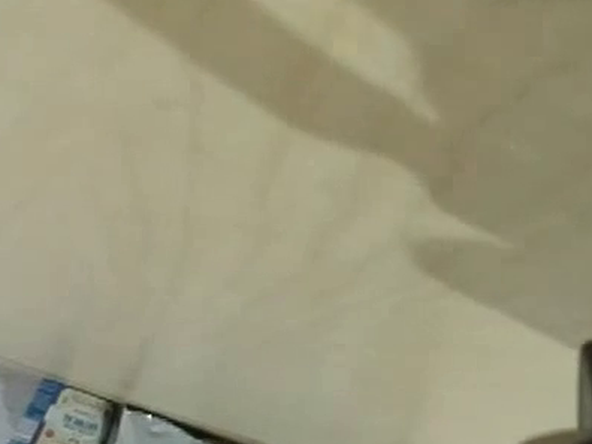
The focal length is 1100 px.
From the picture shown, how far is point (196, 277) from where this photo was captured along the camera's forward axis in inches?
10.73

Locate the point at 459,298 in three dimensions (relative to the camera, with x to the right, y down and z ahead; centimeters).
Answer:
(3.0, 1.4, 19.7)

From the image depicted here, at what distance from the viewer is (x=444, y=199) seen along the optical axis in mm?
149

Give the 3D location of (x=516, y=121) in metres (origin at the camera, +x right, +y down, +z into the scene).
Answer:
(0.024, -0.011, 0.117)

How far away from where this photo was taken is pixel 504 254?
0.530ft

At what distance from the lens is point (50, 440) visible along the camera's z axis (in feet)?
3.247

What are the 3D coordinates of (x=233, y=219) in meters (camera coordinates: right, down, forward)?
(-0.010, 0.000, 0.204)

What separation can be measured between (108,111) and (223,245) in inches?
2.45

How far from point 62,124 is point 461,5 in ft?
0.336

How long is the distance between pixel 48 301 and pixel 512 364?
0.224 m

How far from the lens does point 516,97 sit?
4.39 inches

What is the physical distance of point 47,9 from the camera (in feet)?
0.464

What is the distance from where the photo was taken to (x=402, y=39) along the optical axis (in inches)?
4.31

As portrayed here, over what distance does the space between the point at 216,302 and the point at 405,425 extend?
14.1 centimetres

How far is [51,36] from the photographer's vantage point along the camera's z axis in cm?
15.0

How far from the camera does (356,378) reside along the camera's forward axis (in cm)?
34.5
